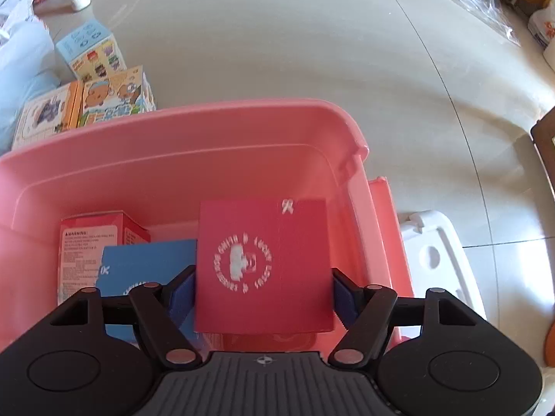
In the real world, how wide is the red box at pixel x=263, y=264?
0.061m.
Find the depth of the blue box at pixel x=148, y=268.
0.166m.
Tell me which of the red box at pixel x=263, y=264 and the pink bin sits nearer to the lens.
The red box.
